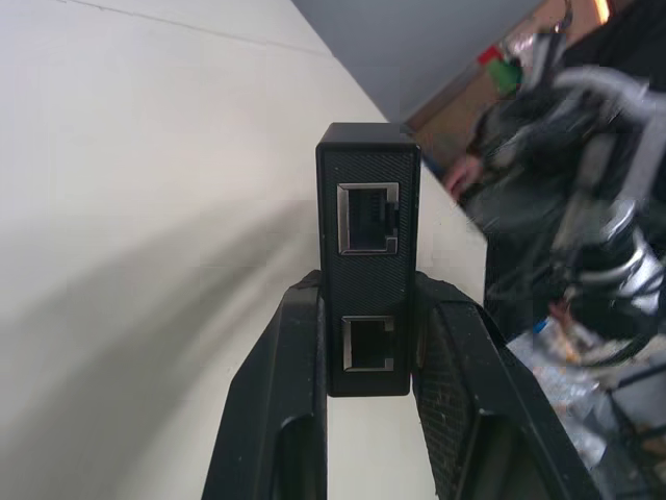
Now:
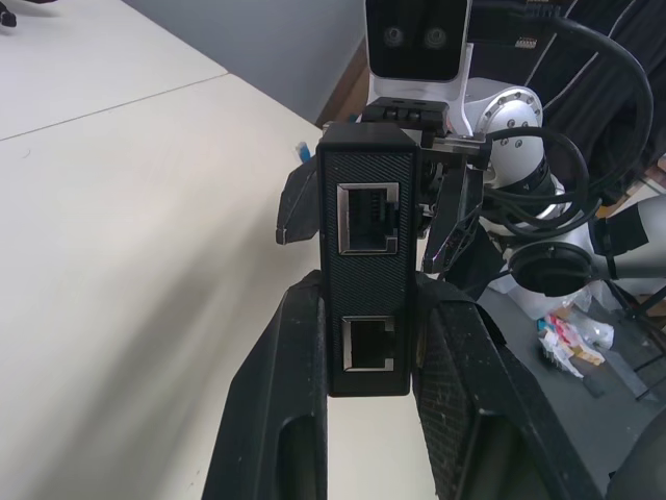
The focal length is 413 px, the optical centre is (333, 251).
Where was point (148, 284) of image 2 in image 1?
[225, 190]
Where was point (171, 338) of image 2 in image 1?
[234, 244]
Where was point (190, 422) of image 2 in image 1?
[233, 324]
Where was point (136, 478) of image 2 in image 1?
[174, 349]
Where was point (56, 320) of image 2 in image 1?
[141, 180]
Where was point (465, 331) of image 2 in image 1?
on the gripper
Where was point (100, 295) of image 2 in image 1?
[183, 178]
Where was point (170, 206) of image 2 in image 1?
[260, 137]
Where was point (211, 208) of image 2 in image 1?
[294, 155]
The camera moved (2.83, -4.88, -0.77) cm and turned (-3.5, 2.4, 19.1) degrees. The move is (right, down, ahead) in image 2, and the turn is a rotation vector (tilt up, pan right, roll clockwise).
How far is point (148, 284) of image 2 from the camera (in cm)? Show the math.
Same point in image 1: (225, 190)
Lens distortion: small
Corrected for the turn = (225, 190) rotated by (3.5, -2.4, -19.1) degrees = (187, 206)
Disparity in y = 206 - 284 = -78 px
Pixels from centre = 206 - 251 = -45 px
Depth = (focal length × move down - pixels from centre × move ahead) / disparity = (413 × (-4.88) - (-45) × (-0.77)) / (-78) = (-2015.44 - 34.65) / (-78) = -2050.09 / (-78) = 26.3 cm
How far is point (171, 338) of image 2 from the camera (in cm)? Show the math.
Same point in image 1: (234, 244)
Lens distortion: small
Corrected for the turn = (234, 244) rotated by (3.5, -2.4, -19.1) degrees = (215, 255)
Disparity in y = 255 - 338 = -83 px
Pixels from centre = 255 - 251 = 4 px
Depth = (focal length × move down - pixels from centre × move ahead) / disparity = (413 × (-4.88) - 4 × (-0.77)) / (-83) = (-2015.44 - (-3.08)) / (-83) = -2012.36 / (-83) = 24.2 cm
